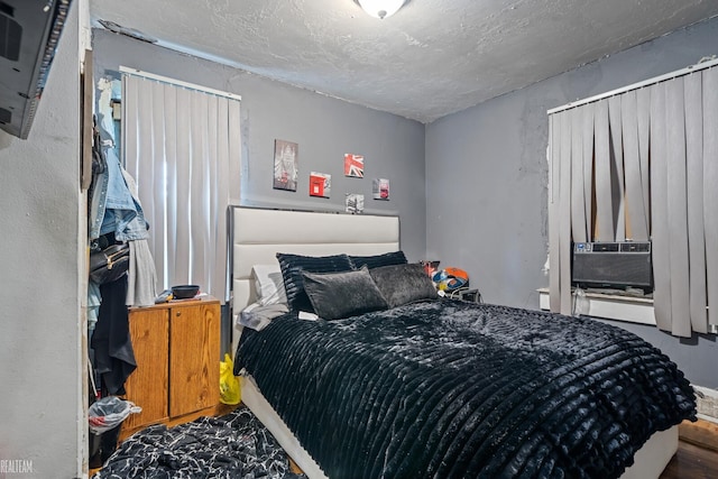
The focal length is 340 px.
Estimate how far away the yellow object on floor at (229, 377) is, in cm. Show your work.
Edge pixels: (228, 353), (230, 405)
Actual size ≈ 35.7 cm
Size in the image = √((230 − 228)² + (405 − 353)²) = 52 px
Depth = focal length × actual size / size in the image = 340 × 35.7 / 52 = 233.4 cm
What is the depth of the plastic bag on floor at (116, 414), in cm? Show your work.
Edge pixels: (90, 431), (140, 406)
Actual size ≈ 27.7 cm
Size in the image = √((140 − 90)² + (431 − 406)²) = 56 px
Depth = focal length × actual size / size in the image = 340 × 27.7 / 56 = 168.2 cm
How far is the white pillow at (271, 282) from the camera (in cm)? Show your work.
Edge pixels: (265, 264), (272, 304)
Actual size ≈ 30.1 cm
Size in the image = √((272 − 265)² + (304 − 264)²) = 41 px
Depth = focal length × actual size / size in the image = 340 × 30.1 / 41 = 249.6 cm
